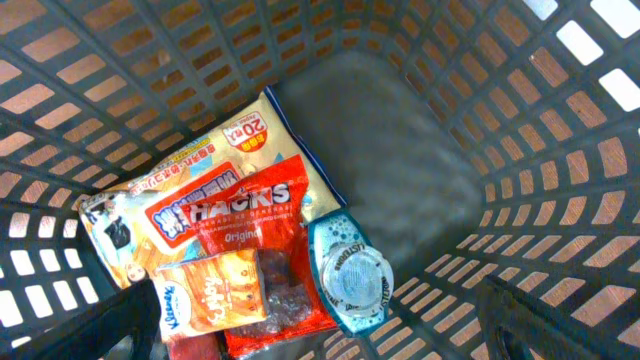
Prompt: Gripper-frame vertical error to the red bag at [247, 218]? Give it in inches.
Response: 2.8 inches down

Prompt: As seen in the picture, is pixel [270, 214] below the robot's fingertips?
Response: no

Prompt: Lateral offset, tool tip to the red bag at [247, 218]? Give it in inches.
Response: 2.4 inches left

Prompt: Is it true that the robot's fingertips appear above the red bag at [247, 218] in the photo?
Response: no

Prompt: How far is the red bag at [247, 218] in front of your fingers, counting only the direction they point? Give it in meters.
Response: 0.154 meters

